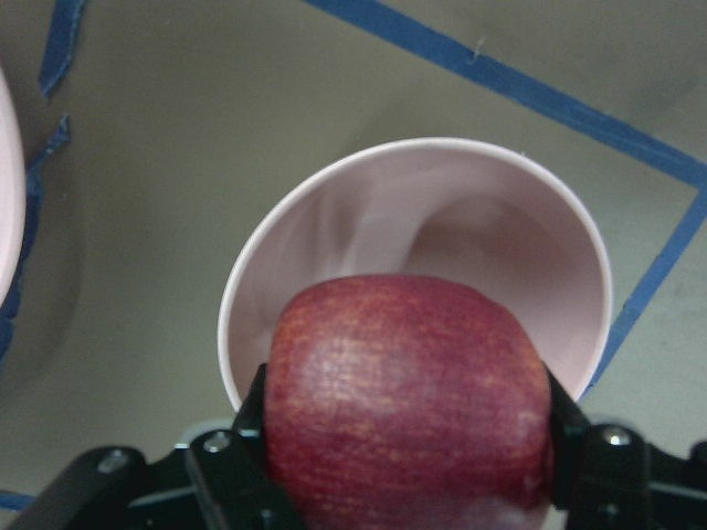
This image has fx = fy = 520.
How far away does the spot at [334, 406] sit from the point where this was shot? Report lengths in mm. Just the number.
109
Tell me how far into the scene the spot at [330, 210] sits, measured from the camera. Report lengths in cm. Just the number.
18.5
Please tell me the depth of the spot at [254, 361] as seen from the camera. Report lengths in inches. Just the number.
7.0
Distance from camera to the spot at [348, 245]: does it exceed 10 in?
no
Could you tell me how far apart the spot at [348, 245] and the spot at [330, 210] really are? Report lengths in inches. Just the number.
0.7
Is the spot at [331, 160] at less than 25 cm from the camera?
yes
